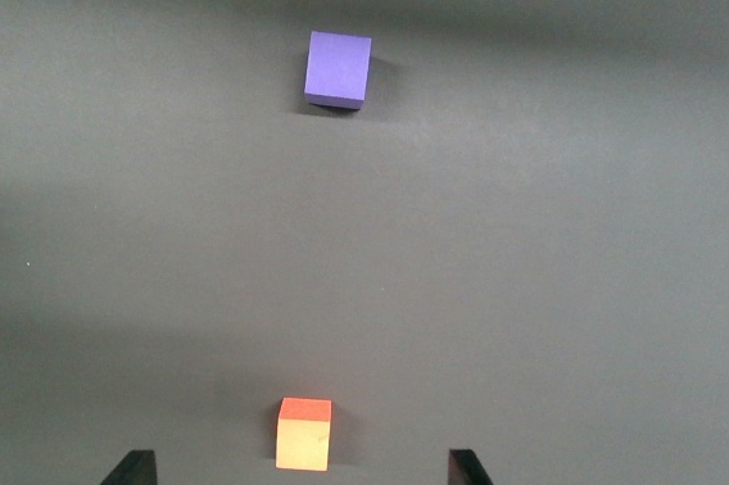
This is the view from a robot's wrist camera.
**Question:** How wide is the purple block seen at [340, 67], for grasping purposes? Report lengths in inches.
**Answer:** Roughly 2.5 inches.

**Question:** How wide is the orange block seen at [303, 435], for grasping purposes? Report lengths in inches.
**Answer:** Roughly 2.4 inches.

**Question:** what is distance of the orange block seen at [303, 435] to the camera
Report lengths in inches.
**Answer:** Roughly 22.6 inches.

